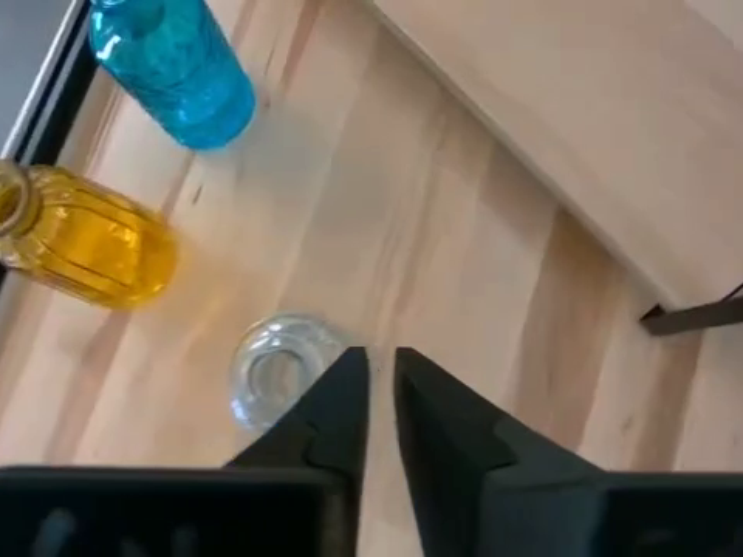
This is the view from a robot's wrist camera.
Query: Forward gap along the approach axis between gripper tips and the amber vase at x=75, y=240? Tell me briefly.
Result: Around 137 mm to go.
Query: Before grasping the amber vase at x=75, y=240, does the gripper need to go left? Write 1 for yes and 0 for no.
Result: 1
